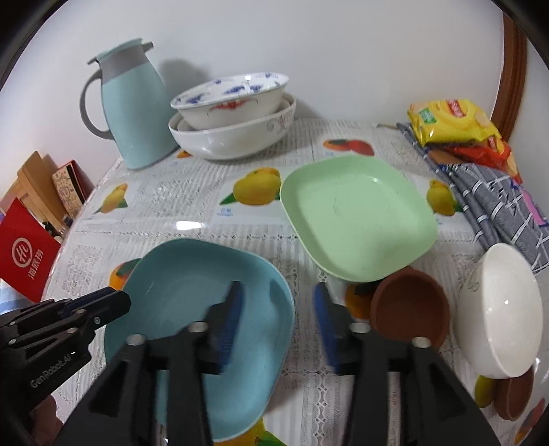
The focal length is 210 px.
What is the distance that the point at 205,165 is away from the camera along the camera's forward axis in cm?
28.9

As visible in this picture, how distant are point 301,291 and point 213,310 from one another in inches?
3.71

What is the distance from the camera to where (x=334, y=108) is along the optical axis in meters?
0.366

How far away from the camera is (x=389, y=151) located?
0.295 metres

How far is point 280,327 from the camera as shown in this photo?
0.132 meters

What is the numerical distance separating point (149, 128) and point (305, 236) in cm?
31.0

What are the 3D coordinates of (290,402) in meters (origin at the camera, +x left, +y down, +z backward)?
(-0.008, 0.120, -0.115)

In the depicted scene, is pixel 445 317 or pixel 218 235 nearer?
pixel 445 317

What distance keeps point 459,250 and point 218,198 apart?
288 millimetres

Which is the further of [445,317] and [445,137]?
[445,137]

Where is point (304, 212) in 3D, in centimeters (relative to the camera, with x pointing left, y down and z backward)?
(-2.7, -2.2, -21.8)

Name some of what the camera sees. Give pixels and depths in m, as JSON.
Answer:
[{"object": "green plate", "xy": [357, 216], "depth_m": 0.212}]

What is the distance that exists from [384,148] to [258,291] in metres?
0.308

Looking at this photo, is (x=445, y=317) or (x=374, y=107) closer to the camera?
(x=445, y=317)

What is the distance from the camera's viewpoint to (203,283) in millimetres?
164

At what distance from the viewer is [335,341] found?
0.071m

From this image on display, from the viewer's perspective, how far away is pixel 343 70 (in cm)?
30.1

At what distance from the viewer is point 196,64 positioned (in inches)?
11.31
